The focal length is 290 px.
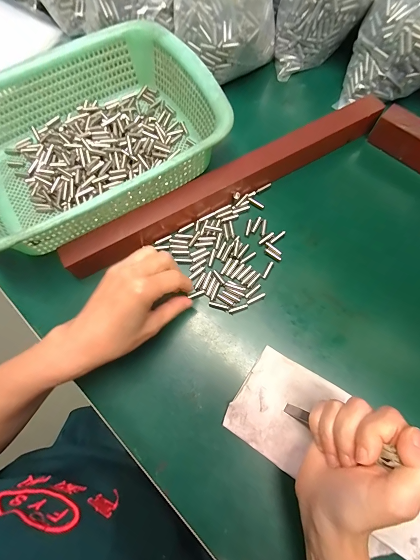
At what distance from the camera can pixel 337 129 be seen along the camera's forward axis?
1.078ft

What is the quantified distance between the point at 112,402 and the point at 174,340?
0.084 meters

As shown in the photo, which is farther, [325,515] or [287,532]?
[287,532]

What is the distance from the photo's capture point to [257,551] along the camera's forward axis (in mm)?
247

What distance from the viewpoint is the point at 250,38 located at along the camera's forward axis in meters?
0.341

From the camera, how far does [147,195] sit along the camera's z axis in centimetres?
32.2

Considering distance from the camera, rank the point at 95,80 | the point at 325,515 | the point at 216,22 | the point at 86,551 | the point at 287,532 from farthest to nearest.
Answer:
the point at 95,80
the point at 216,22
the point at 287,532
the point at 325,515
the point at 86,551

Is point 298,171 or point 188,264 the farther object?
point 298,171

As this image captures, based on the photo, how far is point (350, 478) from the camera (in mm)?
192

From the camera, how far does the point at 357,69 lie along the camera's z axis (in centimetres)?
36.4

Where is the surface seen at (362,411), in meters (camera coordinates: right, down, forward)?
(0.109, 0.093, 0.209)

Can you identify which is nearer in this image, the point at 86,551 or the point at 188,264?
the point at 86,551

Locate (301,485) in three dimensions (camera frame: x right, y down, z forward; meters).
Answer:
(0.069, 0.156, 0.223)

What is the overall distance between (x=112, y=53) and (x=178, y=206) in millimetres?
225

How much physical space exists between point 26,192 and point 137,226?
0.163 metres

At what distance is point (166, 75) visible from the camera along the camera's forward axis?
1.210 ft

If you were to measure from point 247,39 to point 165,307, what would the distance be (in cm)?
32.3

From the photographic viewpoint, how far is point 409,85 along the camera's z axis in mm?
351

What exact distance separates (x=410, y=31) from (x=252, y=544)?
0.519 meters

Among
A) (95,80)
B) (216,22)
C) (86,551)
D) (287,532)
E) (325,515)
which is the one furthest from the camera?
(95,80)

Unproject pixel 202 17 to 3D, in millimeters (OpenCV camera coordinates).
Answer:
(-9, -299, 336)

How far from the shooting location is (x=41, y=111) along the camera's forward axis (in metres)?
0.372

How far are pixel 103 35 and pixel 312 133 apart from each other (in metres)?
0.272
